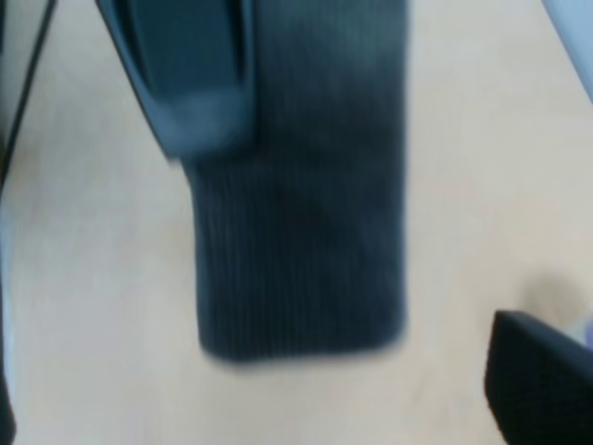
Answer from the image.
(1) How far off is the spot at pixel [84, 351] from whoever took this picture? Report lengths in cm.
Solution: 41.2 centimetres or so.
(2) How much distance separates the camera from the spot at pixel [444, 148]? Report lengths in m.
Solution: Depth: 0.558 metres.
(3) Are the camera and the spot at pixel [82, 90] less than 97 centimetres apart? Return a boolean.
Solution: True
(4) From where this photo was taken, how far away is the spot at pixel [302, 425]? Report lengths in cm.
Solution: It's 42.2 centimetres away.
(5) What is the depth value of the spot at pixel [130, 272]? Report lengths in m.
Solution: 0.444 metres.
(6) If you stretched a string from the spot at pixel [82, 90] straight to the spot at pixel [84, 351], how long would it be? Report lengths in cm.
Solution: 23.3 centimetres
